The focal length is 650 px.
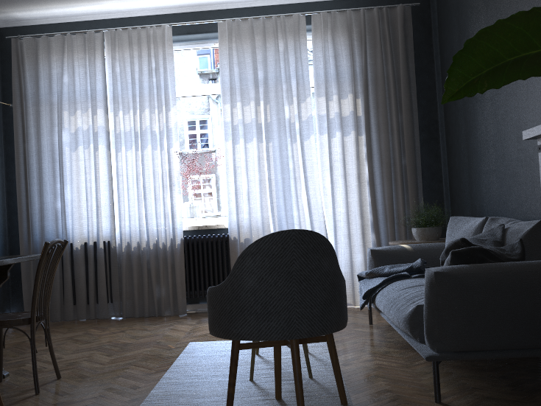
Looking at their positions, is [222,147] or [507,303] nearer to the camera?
[507,303]

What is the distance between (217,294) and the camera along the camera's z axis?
2824 millimetres

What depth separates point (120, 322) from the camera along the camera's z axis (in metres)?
5.91

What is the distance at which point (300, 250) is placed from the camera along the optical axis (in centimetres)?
269

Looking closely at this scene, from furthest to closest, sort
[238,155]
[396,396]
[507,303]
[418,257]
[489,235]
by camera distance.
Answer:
1. [238,155]
2. [418,257]
3. [489,235]
4. [396,396]
5. [507,303]

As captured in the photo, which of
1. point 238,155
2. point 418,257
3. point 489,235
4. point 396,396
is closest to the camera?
point 396,396

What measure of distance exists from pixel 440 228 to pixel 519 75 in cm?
440

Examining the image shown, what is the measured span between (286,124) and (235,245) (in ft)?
4.04

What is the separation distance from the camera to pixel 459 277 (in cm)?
287

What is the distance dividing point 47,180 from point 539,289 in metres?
4.79

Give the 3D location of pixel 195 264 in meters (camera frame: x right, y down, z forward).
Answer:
(-0.72, 0.59, 6.19)

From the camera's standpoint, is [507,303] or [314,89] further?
[314,89]

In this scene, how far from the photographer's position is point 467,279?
287cm

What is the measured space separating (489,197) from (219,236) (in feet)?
8.16

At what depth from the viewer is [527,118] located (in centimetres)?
407

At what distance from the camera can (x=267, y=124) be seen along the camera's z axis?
614 centimetres

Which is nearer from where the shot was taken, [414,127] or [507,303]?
[507,303]

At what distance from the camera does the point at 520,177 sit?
168 inches

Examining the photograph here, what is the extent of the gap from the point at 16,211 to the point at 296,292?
4.55 meters

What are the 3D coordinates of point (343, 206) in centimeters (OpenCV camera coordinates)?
(68, 3, 615)

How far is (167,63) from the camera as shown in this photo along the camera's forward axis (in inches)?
244

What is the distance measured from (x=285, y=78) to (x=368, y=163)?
112 centimetres

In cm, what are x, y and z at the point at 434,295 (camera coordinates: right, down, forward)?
(72, 40, 291)
